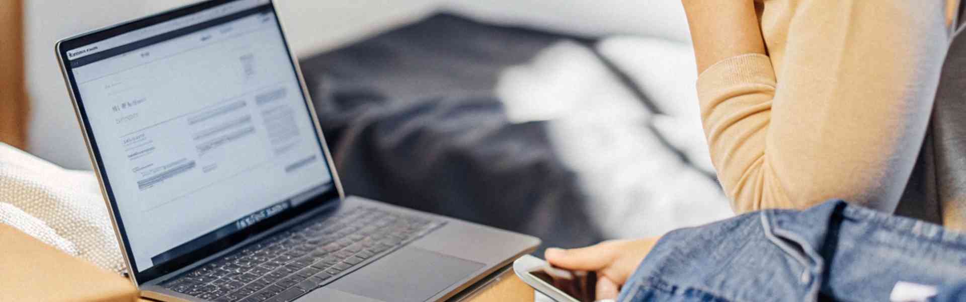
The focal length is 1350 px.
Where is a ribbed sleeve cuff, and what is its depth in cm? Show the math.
Pixel: (735, 75)
Edge pixels: (698, 84), (771, 65)
Apparent size = √((771 - 698)² + (84 - 65)²) = 75 px
True size ≈ 7.5 cm
Depth = focal length × true size / apparent size = 1350 × 7.5 / 75 = 135.0 cm
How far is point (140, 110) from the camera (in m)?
1.412
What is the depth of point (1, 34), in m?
1.650
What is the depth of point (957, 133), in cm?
124.9
